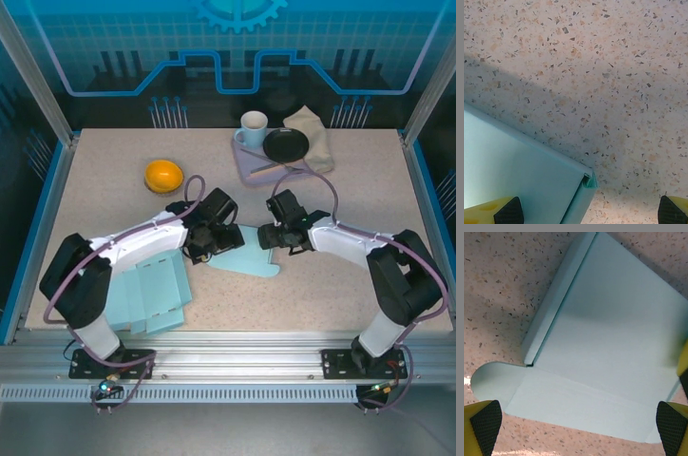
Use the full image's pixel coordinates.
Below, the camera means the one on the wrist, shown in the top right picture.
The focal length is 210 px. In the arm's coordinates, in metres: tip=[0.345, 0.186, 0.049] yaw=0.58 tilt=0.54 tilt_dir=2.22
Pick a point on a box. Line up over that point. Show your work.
Box: at (494, 169)
Going straight down, the gripper lands at: (590, 206)
Gap right in the picture ≈ -0.044 m
Gap up in the picture ≈ 0.015 m
Picture right, in the arm's axes = (cos(yaw), sin(yaw)) = (cos(0.58), sin(0.58)) = (0.836, 0.548)
Picture up, in the arm's axes = (-sin(yaw), cos(yaw)) = (-0.548, 0.836)
Move = gap right * picture right + gap up * picture up = -0.044 * (0.836, 0.548) + 0.015 * (-0.548, 0.836) = (-0.045, -0.012) m
New position = tip + move = (0.345, 0.186) + (-0.045, -0.012) = (0.300, 0.174) m
Distance to move = sqrt((-0.045)^2 + (-0.012)^2) = 0.047 m
Lined up before the move (within 0.02 m)? 0.047 >= 0.02, so no
